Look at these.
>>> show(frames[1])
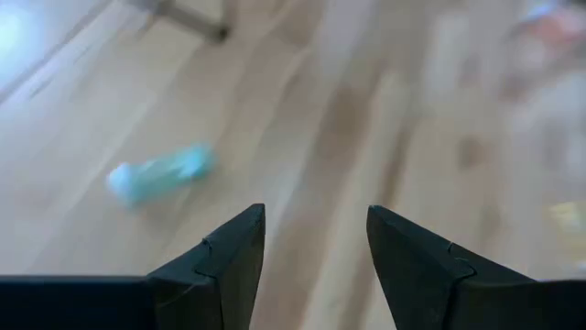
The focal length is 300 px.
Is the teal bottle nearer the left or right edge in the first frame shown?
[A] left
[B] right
A

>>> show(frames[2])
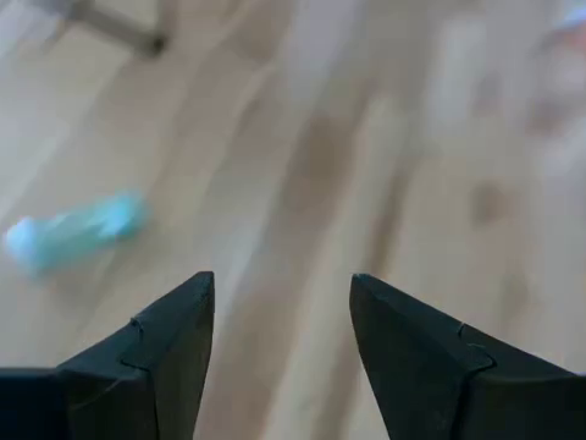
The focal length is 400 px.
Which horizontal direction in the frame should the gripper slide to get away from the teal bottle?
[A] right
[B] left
A

